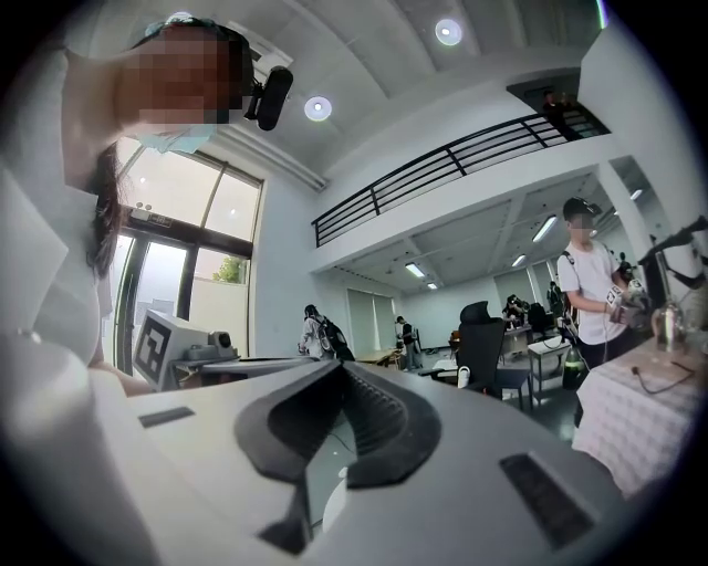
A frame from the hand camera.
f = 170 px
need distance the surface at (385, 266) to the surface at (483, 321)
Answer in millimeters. 3128
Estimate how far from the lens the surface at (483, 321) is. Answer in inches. 40.8
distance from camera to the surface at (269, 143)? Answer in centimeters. 269.6
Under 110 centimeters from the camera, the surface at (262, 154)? No
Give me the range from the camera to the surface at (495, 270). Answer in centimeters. 456.1
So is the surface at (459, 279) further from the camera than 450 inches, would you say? No
